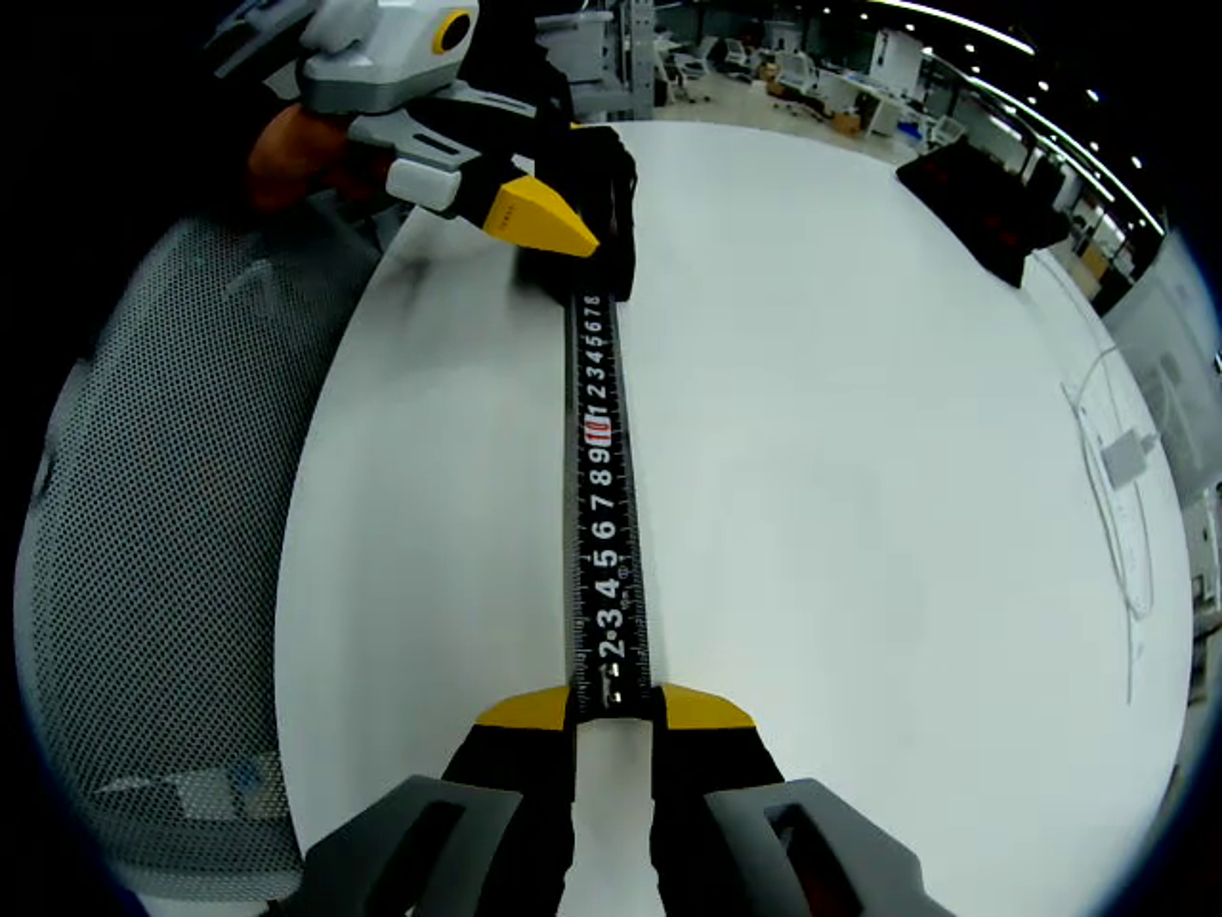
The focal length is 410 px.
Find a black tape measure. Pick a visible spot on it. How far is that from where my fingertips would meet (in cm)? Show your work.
Where the fingertips would meet: at (626, 670), depth ≈ 12.5 cm
Black tape measure: at (613, 682), depth ≈ 10.7 cm
Ahead = object depth - fingertip depth = 10.7 - 12.5 = -1.8 cm
Right of the fingertips ≈ -0.4 cm
Down from the fingertips ≈ -0.5 cm
Straight-line distance = √(ahead² + right² + down²) = √((-1.8)² + (-0.4)² + (-0.5)²) = 1.9 cm
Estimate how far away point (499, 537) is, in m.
0.147
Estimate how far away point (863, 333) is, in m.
0.178
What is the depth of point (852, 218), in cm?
22.4
